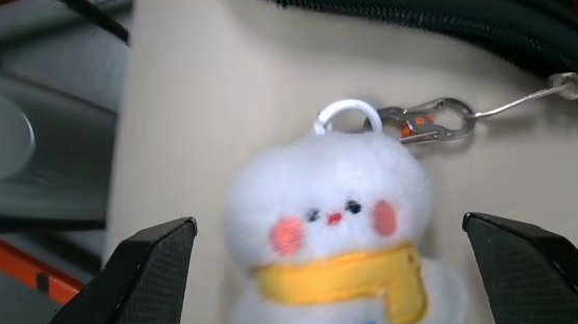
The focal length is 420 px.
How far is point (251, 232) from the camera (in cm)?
11.1
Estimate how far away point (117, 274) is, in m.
0.071
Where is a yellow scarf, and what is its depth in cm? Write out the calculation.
Location: (339, 258)
Edges: (281, 305), (421, 281)
Size in pixels = √((421 - 281)² + (305 - 281)²) = 142 px
Real size ≈ 3.7 cm
Depth = focal length · real size / size in pixels = 420 · 3.7 / 142 = 10.9 cm
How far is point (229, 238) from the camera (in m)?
0.117
